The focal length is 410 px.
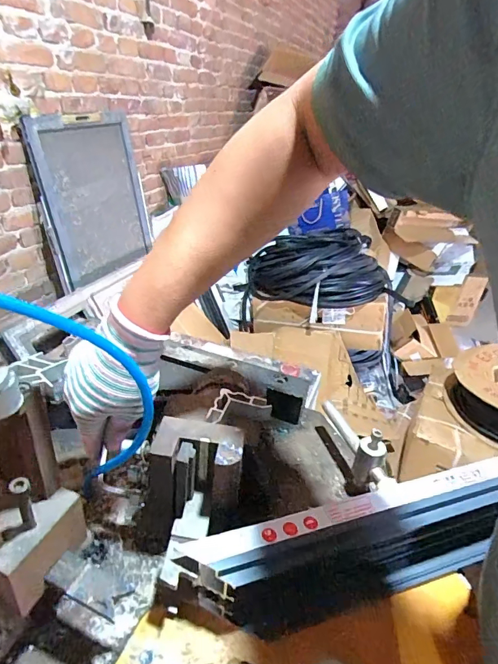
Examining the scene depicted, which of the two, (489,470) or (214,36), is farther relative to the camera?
(214,36)

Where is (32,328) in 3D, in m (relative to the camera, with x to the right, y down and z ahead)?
(-0.643, -0.010, 1.174)

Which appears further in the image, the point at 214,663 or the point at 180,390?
the point at 180,390

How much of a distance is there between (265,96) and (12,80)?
1.55 meters

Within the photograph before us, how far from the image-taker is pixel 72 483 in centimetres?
45.5

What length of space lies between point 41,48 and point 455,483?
147.4cm

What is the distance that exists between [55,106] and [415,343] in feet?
5.96

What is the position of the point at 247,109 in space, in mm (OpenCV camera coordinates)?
(-16, -1417, 2614)

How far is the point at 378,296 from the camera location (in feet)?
6.11

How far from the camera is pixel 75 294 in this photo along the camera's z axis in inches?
52.65

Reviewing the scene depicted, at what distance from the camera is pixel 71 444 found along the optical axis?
503mm

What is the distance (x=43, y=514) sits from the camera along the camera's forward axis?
30.0 centimetres

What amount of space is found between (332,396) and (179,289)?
1.38m

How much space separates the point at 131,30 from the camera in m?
1.46

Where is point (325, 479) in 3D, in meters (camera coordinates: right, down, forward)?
(0.093, 0.180, 0.504)

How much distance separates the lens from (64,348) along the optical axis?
0.58 metres

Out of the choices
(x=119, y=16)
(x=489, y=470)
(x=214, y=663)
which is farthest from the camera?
(x=119, y=16)

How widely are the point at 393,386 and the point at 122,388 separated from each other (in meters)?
1.91

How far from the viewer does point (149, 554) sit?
0.40m

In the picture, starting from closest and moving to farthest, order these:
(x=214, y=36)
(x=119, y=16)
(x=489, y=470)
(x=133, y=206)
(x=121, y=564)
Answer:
(x=121, y=564), (x=489, y=470), (x=119, y=16), (x=133, y=206), (x=214, y=36)

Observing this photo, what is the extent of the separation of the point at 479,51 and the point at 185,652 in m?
0.44

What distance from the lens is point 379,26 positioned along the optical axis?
255 mm

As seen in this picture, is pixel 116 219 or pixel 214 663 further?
pixel 116 219
